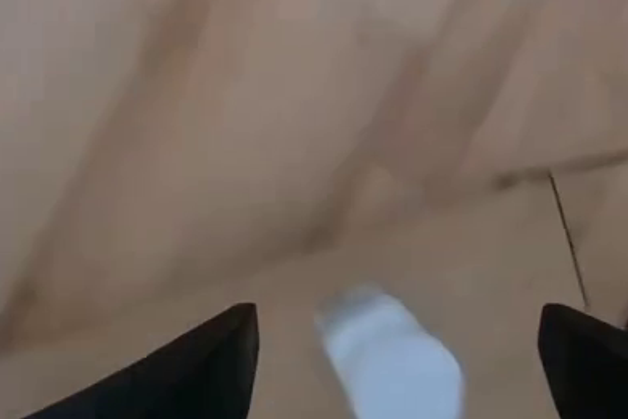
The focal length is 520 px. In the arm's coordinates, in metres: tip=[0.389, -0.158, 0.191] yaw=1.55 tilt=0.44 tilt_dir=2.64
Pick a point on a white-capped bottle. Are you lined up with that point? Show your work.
White-capped bottle: at (393, 371)
Spot straight below the gripper: (314, 290)
Gap right in the picture ≈ 0.015 m
Gap up in the picture ≈ -0.022 m
Picture right, in the arm's axes = (cos(yaw), sin(yaw)) = (cos(1.55), sin(1.55)) = (0.021, 1.000)
Picture up, in the arm's axes = (-sin(yaw), cos(yaw)) = (-1.000, 0.021)
Move = gap right * picture right + gap up * picture up = 0.015 * (0.021, 1.000) + (-0.022) * (-1.000, 0.021) = (0.022, 0.015) m
Goal = tip + move = (0.389, -0.158) + (0.022, 0.015) = (0.411, -0.143) m
Length of the move = sqrt(0.022^2 + 0.015^2) = 0.027 m
Lined up (within 0.02 m)? 0.027 >= 0.02, so no
